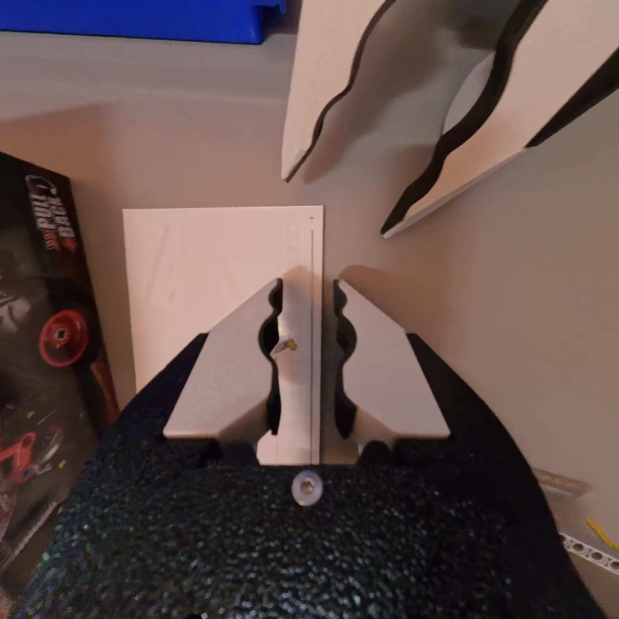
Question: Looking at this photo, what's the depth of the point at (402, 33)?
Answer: Approx. 5.6 inches.

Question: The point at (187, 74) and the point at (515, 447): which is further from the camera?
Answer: The point at (187, 74).

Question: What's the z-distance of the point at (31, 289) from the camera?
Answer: Approx. 5.4 inches.

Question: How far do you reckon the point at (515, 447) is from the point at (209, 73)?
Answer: Approx. 8.7 inches.

